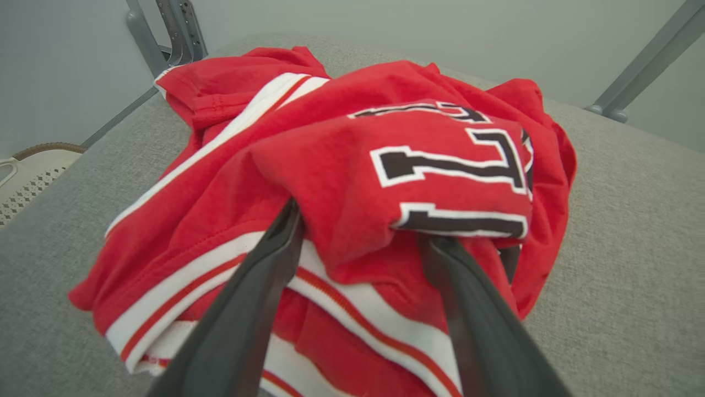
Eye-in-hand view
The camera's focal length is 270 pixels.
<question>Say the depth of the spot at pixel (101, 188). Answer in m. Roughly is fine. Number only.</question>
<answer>0.18</answer>
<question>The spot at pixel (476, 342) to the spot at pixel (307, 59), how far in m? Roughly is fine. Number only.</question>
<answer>0.22</answer>
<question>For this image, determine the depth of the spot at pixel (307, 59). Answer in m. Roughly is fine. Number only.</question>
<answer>0.22</answer>
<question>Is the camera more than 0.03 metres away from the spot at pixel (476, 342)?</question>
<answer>Yes</answer>
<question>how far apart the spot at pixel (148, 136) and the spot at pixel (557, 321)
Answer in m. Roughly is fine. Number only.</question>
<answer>0.31</answer>
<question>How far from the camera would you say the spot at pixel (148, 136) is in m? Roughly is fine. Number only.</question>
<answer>0.21</answer>
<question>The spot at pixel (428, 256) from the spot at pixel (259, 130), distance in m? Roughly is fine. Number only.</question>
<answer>0.10</answer>
